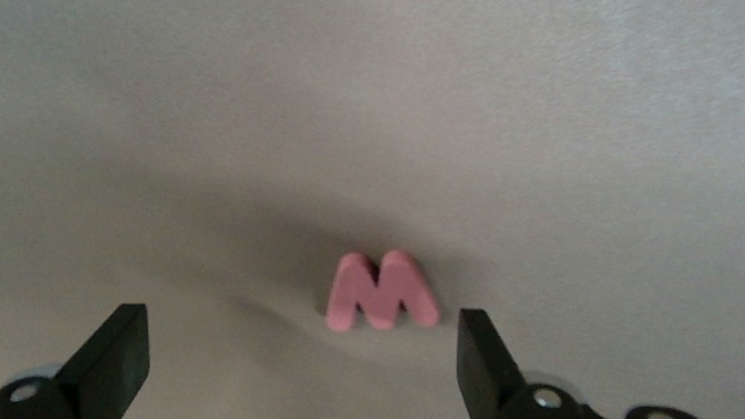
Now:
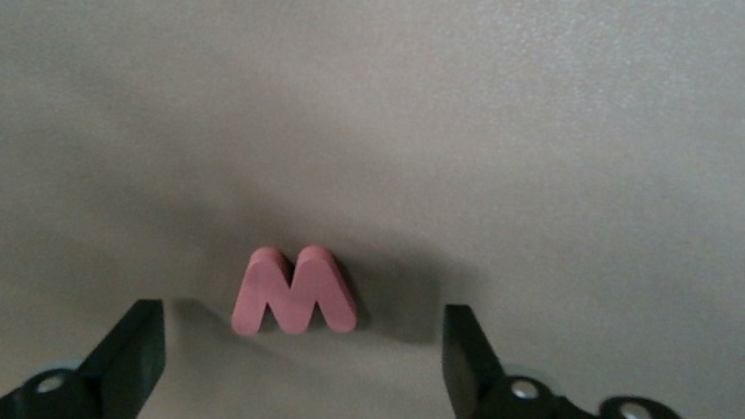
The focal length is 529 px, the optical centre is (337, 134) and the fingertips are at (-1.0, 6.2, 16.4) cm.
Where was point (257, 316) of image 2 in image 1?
[349, 314]
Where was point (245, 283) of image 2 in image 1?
[336, 285]
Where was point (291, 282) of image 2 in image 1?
[377, 283]
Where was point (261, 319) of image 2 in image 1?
[353, 316]
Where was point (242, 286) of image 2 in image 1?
[334, 287]
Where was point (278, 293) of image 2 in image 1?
[366, 293]
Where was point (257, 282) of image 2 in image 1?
[347, 284]
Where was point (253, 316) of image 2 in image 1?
[345, 314]
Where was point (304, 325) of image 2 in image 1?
[392, 322]
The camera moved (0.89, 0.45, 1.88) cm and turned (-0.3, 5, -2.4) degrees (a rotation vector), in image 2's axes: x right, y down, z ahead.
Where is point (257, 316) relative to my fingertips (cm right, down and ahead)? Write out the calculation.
Same point in image 1: (349, 314)
Lens distortion: small
Corrected for the turn = (349, 314) rotated by (0.3, -5, 2.4) degrees = (295, 311)
Parallax in x = 295 - 257 = 38 px
Pixels from centre = 295 - 337 = -42 px
Depth = (focal length · move right - pixels from centre · move ahead) / parallax = (529 · 0.89 - (-42) · 1.88) / 38 = (470.81 - (-78.96)) / 38 = 549.77 / 38 = 14.5 cm
Right of the camera = (x - centre x) · depth / focal length = (257 - 337) · 14.5 / 529 = -2.2 cm
Down from the camera = (y - centre y) · depth / focal length = (316 - 134) · 14.5 / 529 = 5.0 cm
Offset = (right, down, depth) - fingertips = (-2.2, 5.0, 14.5) - (-1.0, 6.2, 16.4) = (-1.2, -1.2, -1.9) cm
Would the fingertips close on that exact spot? maybe
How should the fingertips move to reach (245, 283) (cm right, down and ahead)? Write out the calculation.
Same point in image 1: (336, 285)
Lens distortion: small
Corrected for the turn = (336, 285) rotated by (0.3, -5, 2.4) degrees = (283, 282)
Parallax in x = 283 - 245 = 38 px
Pixels from centre = 283 - 337 = -54 px
Depth = (focal length · move right - pixels from centre · move ahead) / parallax = (529 · 0.89 - (-54) · 1.88) / 38 = (470.81 - (-101.52)) / 38 = 572.33 / 38 = 15.1 cm
Right of the camera = (x - centre x) · depth / focal length = (245 - 337) · 15.1 / 529 = -2.6 cm
Down from the camera = (y - centre y) · depth / focal length = (283 - 134) · 15.1 / 529 = 4.3 cm
Offset = (right, down, depth) - fingertips = (-2.6, 4.3, 15.1) - (-1.0, 6.2, 16.4) = (-1.6, -1.9, -1.3) cm
Would the fingertips close on that exact spot? no
